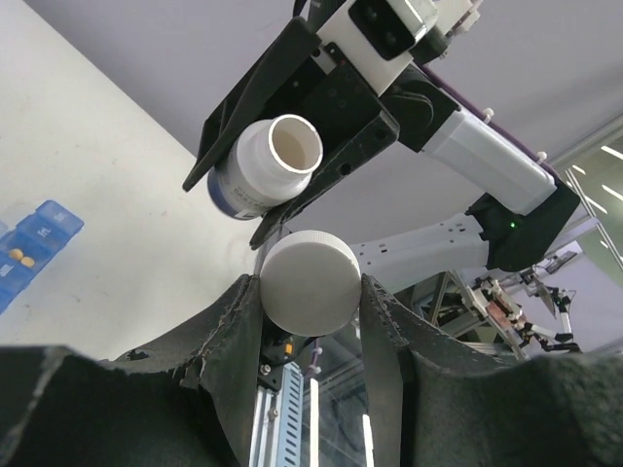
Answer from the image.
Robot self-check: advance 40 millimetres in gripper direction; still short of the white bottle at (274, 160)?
yes
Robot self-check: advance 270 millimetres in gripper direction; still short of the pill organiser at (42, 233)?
no
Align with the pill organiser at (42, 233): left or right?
left
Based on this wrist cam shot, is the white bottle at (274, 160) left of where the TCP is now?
yes
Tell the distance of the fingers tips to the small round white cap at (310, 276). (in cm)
1.4
